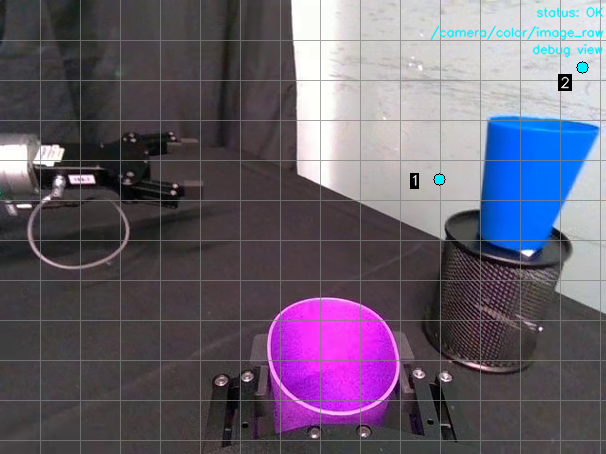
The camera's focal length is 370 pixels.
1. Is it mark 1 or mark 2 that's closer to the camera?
Mark 2
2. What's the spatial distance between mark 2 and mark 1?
30.3 cm
